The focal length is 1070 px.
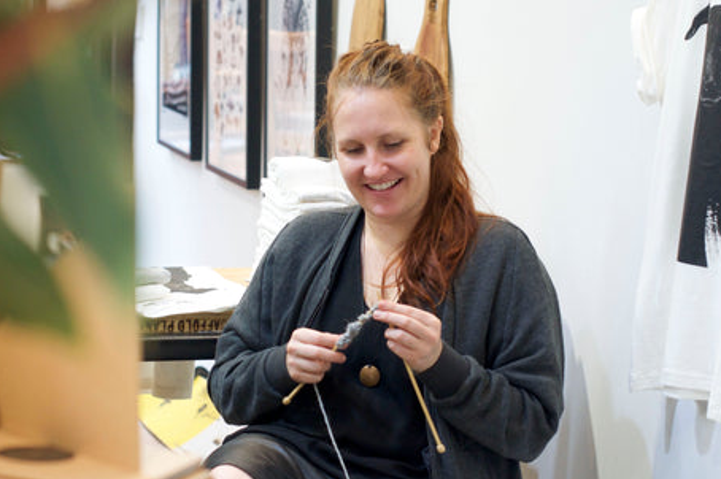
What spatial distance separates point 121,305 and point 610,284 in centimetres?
185

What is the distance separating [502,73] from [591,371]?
70cm

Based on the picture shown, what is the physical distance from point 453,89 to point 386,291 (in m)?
0.94

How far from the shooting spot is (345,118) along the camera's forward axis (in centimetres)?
192

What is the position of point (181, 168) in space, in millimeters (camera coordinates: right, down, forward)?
(-919, -364, 5493)

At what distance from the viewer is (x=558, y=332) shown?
1.88m

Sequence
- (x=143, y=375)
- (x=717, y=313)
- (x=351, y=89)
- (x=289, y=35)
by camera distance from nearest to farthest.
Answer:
(x=717, y=313)
(x=351, y=89)
(x=143, y=375)
(x=289, y=35)

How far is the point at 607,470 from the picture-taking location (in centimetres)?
203

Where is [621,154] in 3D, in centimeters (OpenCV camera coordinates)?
(47, -15, 194)

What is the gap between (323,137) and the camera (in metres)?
3.52

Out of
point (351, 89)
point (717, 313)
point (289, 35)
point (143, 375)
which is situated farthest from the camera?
point (289, 35)

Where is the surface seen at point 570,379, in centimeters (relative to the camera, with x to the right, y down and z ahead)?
(43, 29, 223)

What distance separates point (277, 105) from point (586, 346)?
6.57 ft

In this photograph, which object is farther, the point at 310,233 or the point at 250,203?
the point at 250,203

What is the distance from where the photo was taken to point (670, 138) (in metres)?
1.66

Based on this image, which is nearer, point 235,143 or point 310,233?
point 310,233

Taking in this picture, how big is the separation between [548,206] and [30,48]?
2.09 meters

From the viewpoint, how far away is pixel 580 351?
2174mm

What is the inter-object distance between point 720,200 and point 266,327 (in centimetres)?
86

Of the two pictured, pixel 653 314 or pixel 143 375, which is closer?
pixel 653 314

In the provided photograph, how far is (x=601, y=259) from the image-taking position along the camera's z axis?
2.04 m

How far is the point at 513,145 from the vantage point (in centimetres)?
237

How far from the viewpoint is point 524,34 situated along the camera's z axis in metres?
2.28
